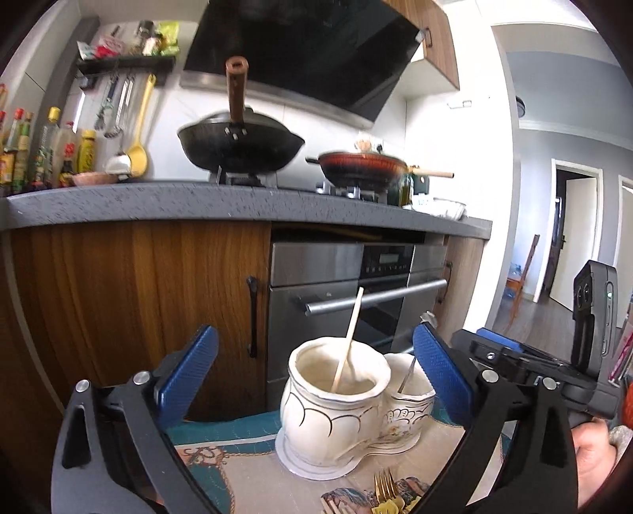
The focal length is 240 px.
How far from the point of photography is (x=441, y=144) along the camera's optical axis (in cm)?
107.8

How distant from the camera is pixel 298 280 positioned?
43.4 cm

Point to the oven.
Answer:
(357, 301)

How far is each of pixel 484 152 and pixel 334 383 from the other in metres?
1.225

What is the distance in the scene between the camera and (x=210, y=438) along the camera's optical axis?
0.214 meters

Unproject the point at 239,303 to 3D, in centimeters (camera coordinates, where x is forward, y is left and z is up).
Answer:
(38.1, 12.0, -7.1)

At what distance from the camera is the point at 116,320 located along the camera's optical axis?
0.272m

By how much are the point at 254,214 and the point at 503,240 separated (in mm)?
1084

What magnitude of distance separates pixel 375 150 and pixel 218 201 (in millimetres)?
1109

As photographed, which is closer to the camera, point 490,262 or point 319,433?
point 319,433

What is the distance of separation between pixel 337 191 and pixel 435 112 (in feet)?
2.836

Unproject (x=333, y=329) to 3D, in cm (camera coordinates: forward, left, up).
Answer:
(51.3, -4.4, -15.2)

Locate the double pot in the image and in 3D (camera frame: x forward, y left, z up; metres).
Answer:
[348, 412], at (0.156, -0.027, -0.115)

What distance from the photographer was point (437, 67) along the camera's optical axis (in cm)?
77.7

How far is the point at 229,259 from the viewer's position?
0.355m

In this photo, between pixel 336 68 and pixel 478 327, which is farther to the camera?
pixel 478 327

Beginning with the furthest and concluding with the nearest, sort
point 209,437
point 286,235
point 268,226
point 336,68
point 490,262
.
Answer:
point 490,262 > point 336,68 > point 286,235 > point 268,226 > point 209,437

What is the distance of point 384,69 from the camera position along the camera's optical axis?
81.5 centimetres

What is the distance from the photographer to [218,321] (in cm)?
36.7
